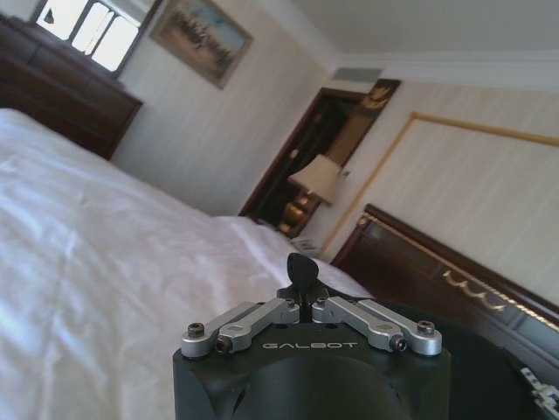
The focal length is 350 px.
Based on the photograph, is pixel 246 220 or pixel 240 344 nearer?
pixel 240 344

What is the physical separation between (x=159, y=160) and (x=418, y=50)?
261.9cm

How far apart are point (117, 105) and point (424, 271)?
8.511 ft

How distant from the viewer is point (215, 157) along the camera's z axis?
12.318 ft

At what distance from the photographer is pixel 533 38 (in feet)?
6.788

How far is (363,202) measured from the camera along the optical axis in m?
2.716

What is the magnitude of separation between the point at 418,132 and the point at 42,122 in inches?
112.32

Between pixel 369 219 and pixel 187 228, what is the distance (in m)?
1.549

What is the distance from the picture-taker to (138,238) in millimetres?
993

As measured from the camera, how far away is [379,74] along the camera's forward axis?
10.694ft

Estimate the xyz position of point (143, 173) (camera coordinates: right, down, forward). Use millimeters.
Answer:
(-1393, -406, 3484)

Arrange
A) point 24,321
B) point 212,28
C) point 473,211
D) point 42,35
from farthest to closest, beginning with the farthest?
point 212,28, point 42,35, point 473,211, point 24,321

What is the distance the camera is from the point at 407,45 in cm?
291.9

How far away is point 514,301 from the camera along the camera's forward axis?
1.659 metres

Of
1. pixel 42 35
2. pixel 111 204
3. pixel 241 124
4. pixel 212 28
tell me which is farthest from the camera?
pixel 241 124

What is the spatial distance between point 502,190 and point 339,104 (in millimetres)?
2171

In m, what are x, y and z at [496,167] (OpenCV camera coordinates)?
(1.292, -0.276, 2.049)

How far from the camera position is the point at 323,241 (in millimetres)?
2841

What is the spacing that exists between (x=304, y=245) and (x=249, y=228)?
0.790 metres

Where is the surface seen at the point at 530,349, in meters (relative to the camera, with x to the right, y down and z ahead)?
(1.130, 0.615, 1.544)

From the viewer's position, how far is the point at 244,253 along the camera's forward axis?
1563 millimetres

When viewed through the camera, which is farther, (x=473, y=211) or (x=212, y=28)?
(x=212, y=28)

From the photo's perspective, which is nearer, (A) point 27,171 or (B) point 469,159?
(A) point 27,171
